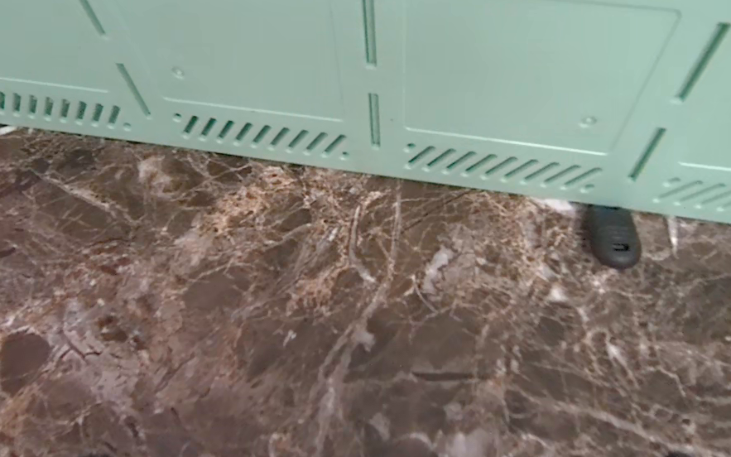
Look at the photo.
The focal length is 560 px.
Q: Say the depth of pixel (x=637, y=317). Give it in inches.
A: 6.7in
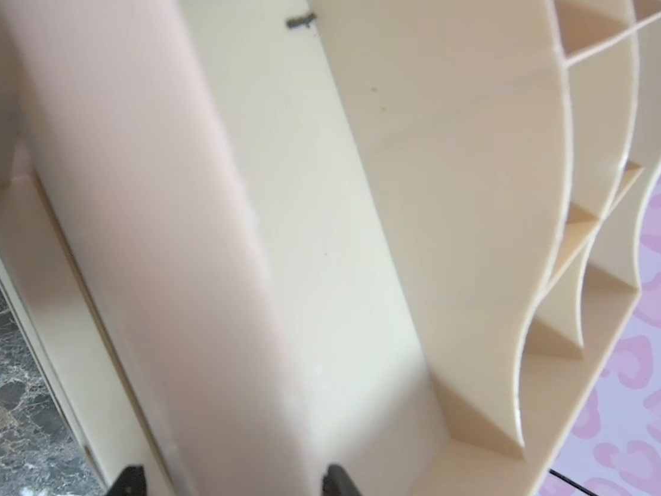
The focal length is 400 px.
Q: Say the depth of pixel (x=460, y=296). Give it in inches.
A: 5.2in
